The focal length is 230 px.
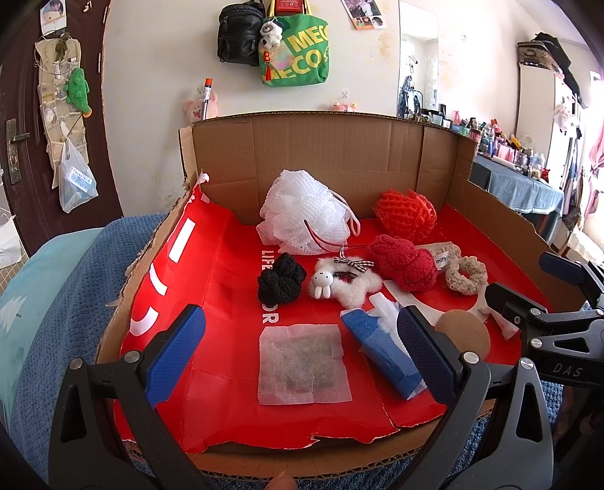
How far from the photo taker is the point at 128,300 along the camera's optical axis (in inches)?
4.08

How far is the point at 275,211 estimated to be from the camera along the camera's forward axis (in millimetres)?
219

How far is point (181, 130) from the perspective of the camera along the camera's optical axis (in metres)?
0.192

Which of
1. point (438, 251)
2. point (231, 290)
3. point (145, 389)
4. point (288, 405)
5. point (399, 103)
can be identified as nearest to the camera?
point (145, 389)

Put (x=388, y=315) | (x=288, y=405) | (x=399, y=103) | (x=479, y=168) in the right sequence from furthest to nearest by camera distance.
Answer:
(x=399, y=103) → (x=479, y=168) → (x=388, y=315) → (x=288, y=405)

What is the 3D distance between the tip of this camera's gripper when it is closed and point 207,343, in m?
0.073

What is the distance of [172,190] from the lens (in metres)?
1.215

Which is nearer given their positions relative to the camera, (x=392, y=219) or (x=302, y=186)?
(x=302, y=186)

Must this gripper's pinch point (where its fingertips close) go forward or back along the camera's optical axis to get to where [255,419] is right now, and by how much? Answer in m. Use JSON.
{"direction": "back", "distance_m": 0.027}

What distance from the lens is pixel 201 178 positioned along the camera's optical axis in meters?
0.220

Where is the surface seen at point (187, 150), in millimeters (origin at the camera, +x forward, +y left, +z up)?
(211, 118, 94)

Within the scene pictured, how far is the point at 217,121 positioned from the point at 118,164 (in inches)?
53.60

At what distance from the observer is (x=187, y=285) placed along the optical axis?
0.543 feet

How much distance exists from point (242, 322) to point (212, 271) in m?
0.054

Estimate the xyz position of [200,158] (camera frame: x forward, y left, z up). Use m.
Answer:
(0.238, 0.114, 0.094)

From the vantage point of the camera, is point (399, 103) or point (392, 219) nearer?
point (392, 219)

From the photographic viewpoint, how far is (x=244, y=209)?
0.277 m

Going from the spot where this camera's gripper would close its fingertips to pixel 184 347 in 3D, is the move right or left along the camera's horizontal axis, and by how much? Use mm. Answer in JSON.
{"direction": "left", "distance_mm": 49}

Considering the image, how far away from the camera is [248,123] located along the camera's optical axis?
224mm

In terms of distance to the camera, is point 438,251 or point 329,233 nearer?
point 329,233

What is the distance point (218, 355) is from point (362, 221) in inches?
9.31

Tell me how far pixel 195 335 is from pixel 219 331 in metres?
0.062

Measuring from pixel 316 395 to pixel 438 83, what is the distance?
166.9 centimetres

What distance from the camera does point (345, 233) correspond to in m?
0.228

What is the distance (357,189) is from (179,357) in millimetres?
262

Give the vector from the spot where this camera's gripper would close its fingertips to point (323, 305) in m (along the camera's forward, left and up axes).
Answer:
(0.053, -0.019, -0.018)

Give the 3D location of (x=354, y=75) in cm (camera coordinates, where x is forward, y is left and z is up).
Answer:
(99.6, -29.1, 88.3)
